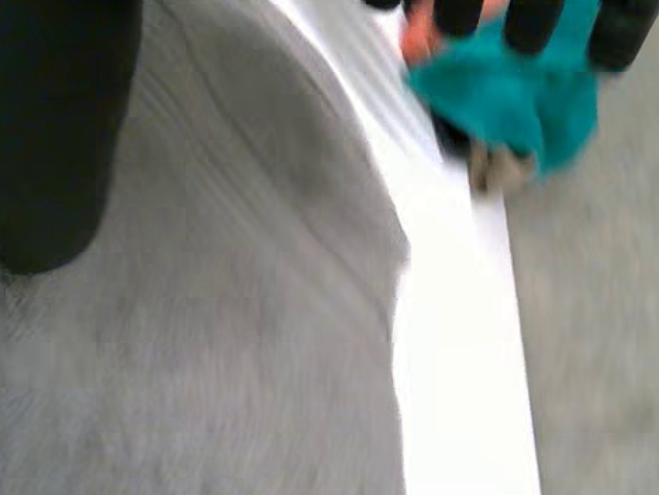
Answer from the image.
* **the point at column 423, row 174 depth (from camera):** 0.42 m.
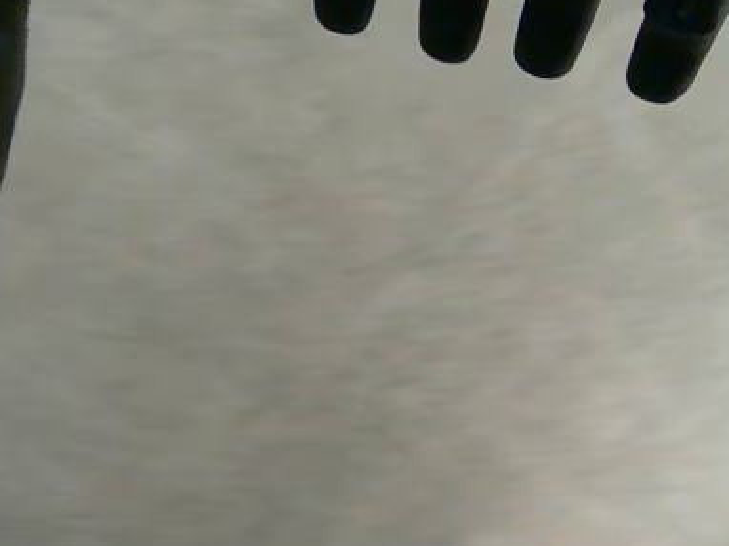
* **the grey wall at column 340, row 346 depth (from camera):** 0.85 m.
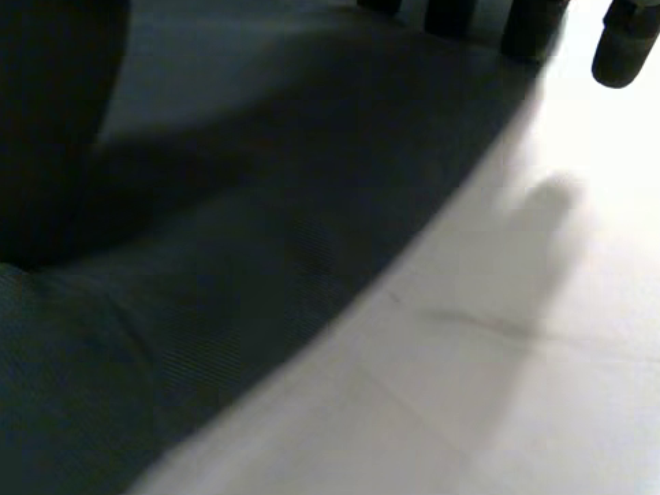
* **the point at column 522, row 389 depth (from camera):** 0.14 m.
